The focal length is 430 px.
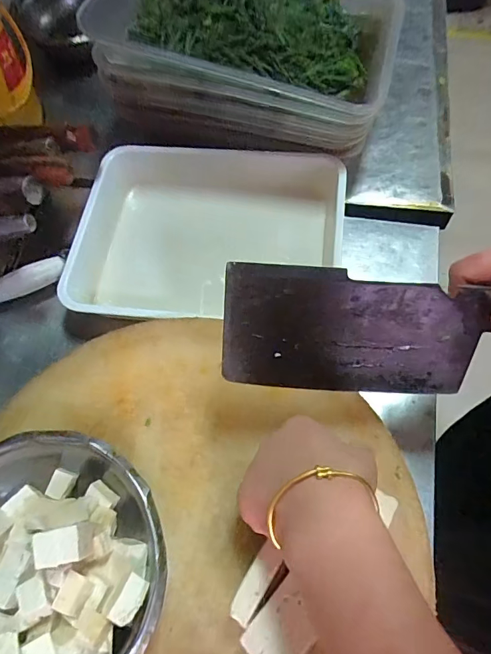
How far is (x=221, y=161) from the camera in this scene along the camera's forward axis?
540 millimetres

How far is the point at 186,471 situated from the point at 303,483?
0.525 feet

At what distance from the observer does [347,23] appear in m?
0.550

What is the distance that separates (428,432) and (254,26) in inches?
18.55

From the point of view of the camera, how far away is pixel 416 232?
0.538 m

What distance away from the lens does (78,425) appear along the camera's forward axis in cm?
40.0

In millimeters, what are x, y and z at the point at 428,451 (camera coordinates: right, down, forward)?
(184, 125, 428)

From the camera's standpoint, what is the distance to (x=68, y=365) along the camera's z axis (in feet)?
1.388

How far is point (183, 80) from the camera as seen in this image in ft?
1.581

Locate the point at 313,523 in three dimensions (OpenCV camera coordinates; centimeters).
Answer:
(3.8, 11.0, 23.9)

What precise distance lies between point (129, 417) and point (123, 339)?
0.261 feet

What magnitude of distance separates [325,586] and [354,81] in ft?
1.689

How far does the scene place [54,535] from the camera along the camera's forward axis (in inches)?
11.90

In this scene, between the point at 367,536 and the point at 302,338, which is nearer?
the point at 367,536

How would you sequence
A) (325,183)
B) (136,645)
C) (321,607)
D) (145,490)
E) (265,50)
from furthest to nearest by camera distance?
1. (325,183)
2. (265,50)
3. (145,490)
4. (136,645)
5. (321,607)

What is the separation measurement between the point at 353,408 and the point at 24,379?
1.196 ft

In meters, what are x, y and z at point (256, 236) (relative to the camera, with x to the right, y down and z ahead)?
(0.014, -0.115, 0.544)

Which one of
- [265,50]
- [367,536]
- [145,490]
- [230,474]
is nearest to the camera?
[367,536]

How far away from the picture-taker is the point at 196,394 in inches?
16.20

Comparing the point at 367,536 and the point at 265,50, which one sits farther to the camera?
the point at 265,50

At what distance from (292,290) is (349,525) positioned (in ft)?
0.488

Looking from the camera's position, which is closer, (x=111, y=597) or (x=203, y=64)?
(x=111, y=597)

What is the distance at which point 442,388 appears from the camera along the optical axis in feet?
1.119
